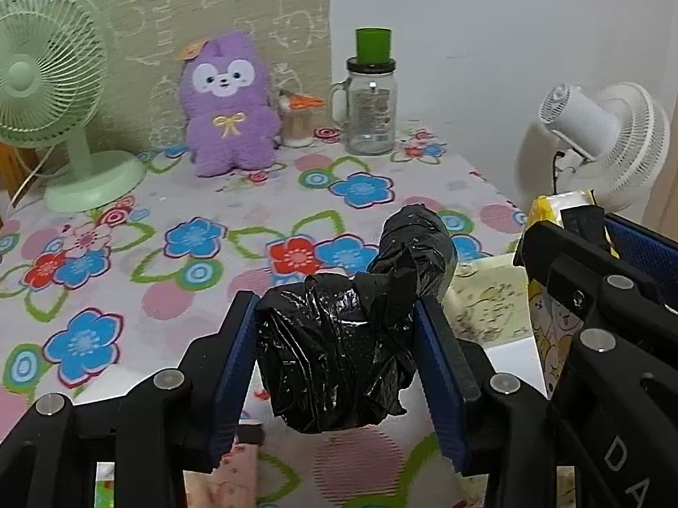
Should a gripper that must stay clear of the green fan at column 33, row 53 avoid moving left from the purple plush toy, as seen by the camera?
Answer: yes
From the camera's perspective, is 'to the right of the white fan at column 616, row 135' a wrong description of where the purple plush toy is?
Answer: yes
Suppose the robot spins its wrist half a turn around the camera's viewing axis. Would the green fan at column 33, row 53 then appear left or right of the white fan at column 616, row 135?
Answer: right
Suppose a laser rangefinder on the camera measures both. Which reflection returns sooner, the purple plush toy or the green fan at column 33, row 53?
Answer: the green fan
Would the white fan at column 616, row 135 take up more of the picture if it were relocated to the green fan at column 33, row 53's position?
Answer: yes
